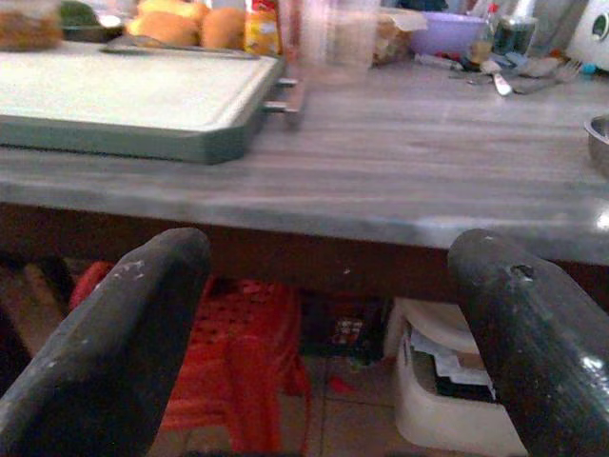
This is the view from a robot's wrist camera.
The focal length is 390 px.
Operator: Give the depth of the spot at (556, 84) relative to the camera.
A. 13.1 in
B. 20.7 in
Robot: B. 20.7 in
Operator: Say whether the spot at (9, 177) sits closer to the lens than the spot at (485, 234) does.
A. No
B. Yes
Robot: A. No
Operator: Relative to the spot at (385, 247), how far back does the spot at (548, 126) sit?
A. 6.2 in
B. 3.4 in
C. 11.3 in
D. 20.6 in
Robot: A. 6.2 in
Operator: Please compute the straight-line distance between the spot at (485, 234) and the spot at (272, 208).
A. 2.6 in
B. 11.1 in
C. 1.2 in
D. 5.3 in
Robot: D. 5.3 in
